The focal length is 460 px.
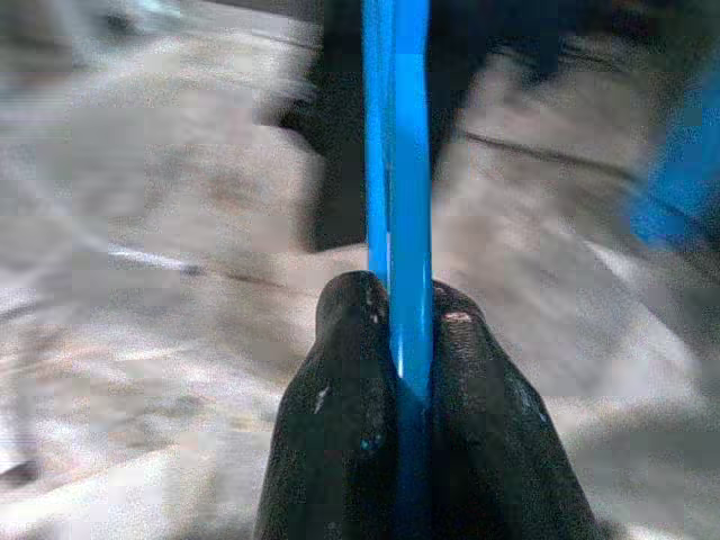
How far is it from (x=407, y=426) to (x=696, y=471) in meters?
1.076

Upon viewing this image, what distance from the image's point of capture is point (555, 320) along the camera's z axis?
1.044 meters

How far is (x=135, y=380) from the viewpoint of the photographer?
888 mm

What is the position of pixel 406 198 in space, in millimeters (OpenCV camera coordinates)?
(7, -11, 75)

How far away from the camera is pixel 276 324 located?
0.978 metres

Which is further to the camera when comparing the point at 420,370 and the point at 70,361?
the point at 70,361

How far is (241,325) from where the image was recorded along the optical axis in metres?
0.971

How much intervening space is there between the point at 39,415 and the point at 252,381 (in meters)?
0.389

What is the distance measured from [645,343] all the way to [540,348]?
252 millimetres

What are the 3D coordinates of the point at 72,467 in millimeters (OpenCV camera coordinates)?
(-504, 348, 793)

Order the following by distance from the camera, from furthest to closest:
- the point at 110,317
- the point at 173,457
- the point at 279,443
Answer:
the point at 110,317 → the point at 173,457 → the point at 279,443

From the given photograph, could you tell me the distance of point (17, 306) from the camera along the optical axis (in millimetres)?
975

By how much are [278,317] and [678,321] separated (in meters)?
0.936

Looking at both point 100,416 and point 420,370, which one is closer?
point 420,370

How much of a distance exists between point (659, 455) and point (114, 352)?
1092 millimetres

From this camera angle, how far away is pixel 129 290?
1.012 metres

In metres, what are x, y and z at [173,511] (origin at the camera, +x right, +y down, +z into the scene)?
(-0.312, 0.406, 0.756)

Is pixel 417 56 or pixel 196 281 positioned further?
pixel 196 281

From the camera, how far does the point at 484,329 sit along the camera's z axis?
0.072 meters

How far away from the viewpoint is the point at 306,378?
0.067 m

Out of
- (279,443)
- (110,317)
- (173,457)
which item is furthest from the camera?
(110,317)

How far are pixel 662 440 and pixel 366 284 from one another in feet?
3.436

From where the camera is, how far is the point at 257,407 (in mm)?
869
